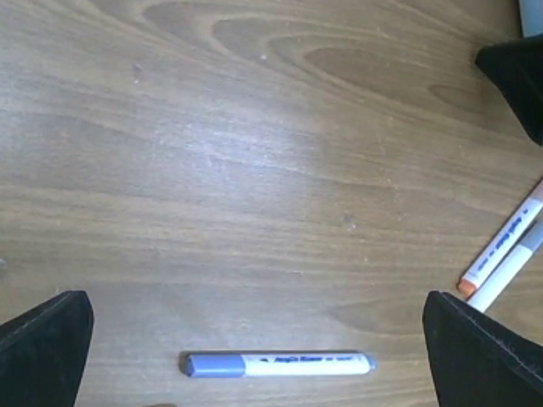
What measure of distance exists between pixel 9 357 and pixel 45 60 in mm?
198

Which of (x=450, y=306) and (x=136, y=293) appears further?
(x=136, y=293)

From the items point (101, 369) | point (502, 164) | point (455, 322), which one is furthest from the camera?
point (502, 164)

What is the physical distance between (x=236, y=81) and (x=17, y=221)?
0.129 m

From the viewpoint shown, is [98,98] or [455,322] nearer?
[455,322]

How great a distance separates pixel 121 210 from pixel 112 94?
56 mm

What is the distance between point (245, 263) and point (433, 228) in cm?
14.1

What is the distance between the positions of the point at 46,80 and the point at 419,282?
25.8cm

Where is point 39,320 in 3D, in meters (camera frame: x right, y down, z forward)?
(-0.047, 0.024, 0.120)

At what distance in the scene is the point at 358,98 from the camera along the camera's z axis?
35.9 cm

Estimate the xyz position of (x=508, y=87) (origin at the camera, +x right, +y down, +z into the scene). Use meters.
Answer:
(0.146, -0.071, 0.369)

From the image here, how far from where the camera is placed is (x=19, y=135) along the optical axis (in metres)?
0.269

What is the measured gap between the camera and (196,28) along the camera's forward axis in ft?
1.004

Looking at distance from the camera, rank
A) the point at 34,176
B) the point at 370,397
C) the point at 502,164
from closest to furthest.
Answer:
the point at 34,176 < the point at 370,397 < the point at 502,164

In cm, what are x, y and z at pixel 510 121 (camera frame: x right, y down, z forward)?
(17.1, -5.8, 42.8)

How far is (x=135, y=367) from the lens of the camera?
303 mm

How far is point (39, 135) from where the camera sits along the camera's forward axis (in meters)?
0.273

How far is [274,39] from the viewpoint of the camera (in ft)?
1.078

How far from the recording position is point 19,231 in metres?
0.271

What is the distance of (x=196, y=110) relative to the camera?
309 millimetres

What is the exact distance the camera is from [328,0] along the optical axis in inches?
13.52

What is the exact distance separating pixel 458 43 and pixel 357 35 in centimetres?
8.3

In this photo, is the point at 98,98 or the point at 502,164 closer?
the point at 98,98
